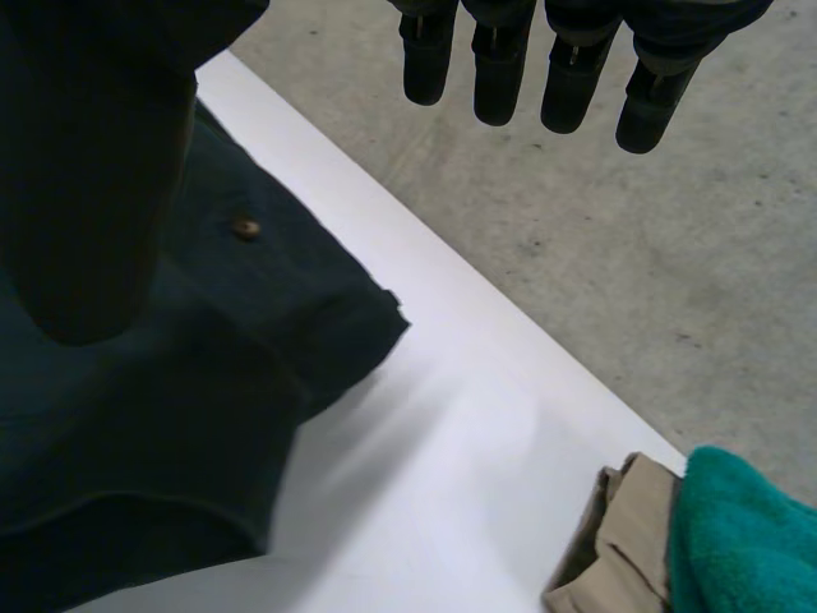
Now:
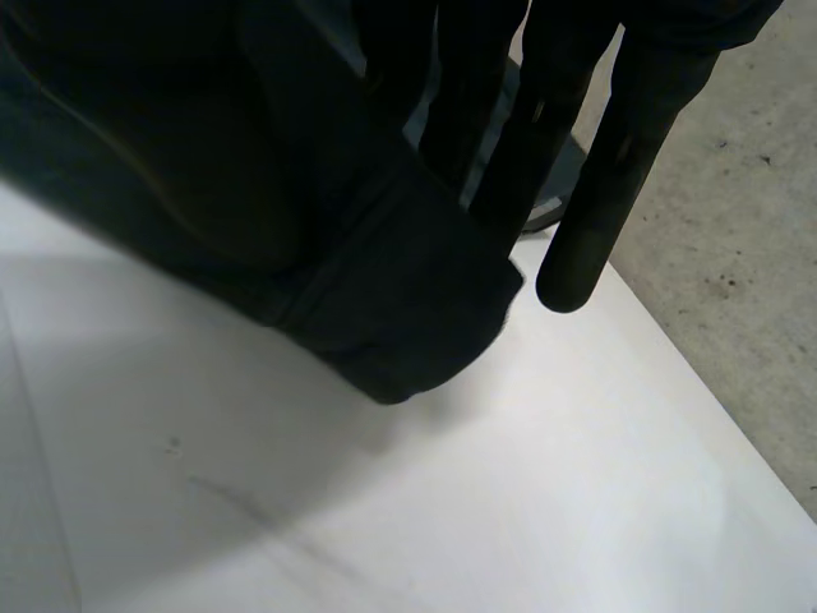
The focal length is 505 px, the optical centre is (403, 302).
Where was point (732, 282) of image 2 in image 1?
[537, 243]
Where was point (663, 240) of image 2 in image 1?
[483, 220]
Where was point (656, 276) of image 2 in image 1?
[485, 248]
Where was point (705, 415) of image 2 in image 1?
[531, 354]
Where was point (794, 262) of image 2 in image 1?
[573, 221]
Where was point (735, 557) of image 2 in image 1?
[538, 459]
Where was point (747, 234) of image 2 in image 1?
[538, 205]
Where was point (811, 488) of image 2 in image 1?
[616, 379]
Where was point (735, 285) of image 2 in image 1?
[540, 245]
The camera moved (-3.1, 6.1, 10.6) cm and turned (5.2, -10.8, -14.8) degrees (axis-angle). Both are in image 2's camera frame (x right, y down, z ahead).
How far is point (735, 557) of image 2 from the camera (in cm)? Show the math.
Match in image 1: (538, 459)
Lens distortion: small
Without the rotation = (538, 459) rotated by (-5.2, 10.8, 14.8) degrees = (596, 569)
Parallax in x = 596 - 735 = -139 px
Pixels from centre = 596 - 403 = 193 px
Depth = (focal length × move right - pixels from centre × move ahead) / parallax = (505 × (-3.1) - 193 × 10.6) / (-139) = (-1565.5 - 2045.8) / (-139) = -3611.3 / (-139) = 26.0 cm
